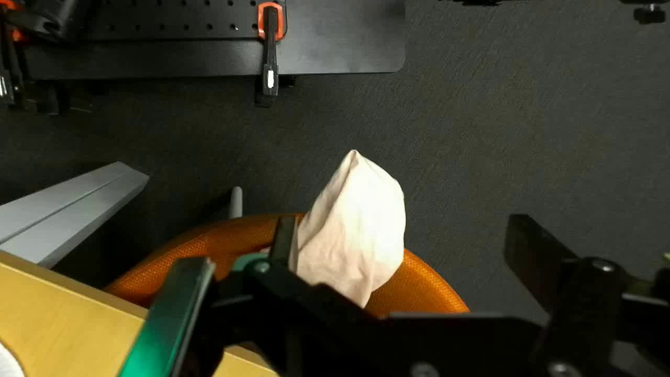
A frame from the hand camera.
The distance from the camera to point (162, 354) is 3 inches.
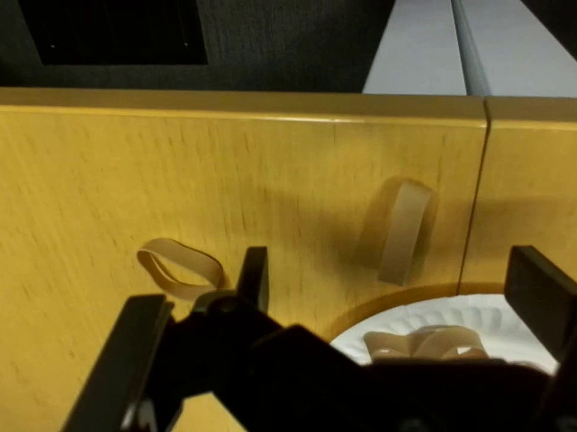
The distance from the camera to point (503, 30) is 11 inches.
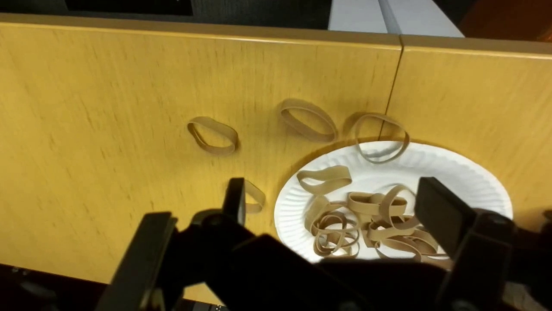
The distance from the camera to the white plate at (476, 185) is 11 inches.
